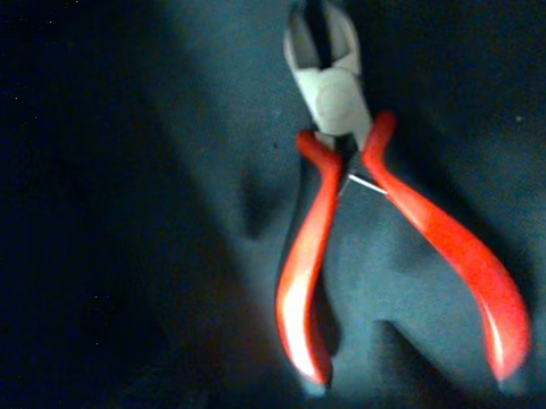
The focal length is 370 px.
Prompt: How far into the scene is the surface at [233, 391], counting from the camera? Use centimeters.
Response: The surface at [233, 391] sits about 14.1 centimeters away.

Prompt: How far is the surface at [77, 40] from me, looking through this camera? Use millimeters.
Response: I'd say 103 millimeters.

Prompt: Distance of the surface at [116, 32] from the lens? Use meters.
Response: That's 0.100 meters.

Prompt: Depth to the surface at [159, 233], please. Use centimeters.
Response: 12.1 centimeters or so.

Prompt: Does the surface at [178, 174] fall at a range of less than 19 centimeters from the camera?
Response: Yes

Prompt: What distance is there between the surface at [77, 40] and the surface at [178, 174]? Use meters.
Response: The distance is about 0.044 meters.

